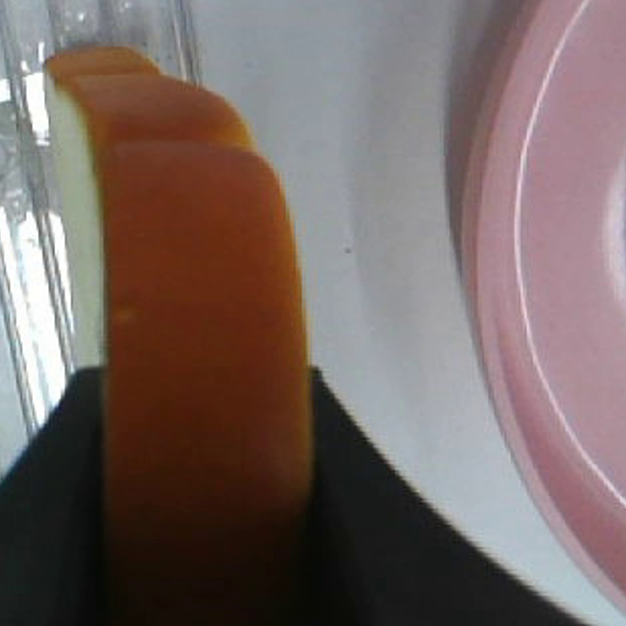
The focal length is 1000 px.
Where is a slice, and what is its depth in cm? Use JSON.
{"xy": [207, 452], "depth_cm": 8.6}
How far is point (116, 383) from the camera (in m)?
0.086
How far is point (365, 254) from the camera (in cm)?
22.4
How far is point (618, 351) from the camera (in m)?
0.223
